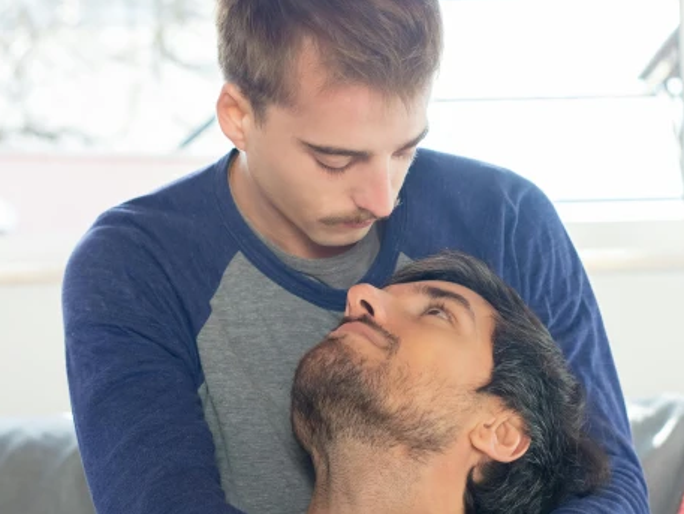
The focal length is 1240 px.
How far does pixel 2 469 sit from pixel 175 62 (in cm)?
124

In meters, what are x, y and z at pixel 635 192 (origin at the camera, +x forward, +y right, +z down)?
(3.27, 0.78, -0.17)

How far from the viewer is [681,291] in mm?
2985

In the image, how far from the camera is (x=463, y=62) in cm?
330

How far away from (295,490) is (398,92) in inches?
21.9

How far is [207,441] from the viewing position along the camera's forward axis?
1419 mm

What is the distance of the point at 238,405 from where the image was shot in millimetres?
1643

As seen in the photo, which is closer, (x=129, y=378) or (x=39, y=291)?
(x=129, y=378)

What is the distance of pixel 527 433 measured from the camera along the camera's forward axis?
1.49 metres

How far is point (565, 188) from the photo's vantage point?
3.28 metres

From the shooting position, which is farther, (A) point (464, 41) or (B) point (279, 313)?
(A) point (464, 41)

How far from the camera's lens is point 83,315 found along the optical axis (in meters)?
1.52

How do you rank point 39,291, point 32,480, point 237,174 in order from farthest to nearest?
point 39,291 > point 32,480 > point 237,174

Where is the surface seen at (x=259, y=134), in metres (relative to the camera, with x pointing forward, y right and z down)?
(1.55, -0.10, -0.15)

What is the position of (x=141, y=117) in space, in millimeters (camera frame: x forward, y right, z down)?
(3278, -527, -366)

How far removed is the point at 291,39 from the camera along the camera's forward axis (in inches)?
57.9

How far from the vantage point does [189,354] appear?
162cm

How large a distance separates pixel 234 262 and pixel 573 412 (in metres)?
0.49

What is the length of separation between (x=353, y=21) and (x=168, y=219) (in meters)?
0.41

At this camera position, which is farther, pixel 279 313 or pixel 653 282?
pixel 653 282

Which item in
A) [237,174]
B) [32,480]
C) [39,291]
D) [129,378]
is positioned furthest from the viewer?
[39,291]

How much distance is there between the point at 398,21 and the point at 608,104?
1.96 meters

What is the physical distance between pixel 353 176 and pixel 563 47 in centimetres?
196
